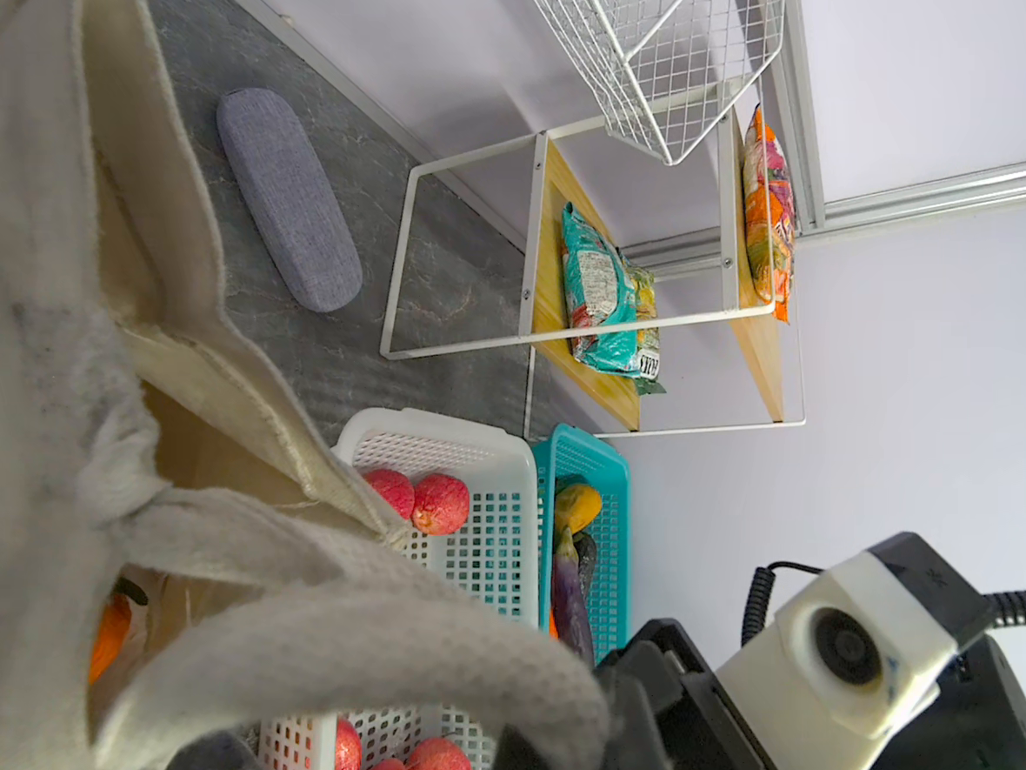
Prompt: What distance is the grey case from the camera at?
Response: The grey case sits about 44.5 cm away.

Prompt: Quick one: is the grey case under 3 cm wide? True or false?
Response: false

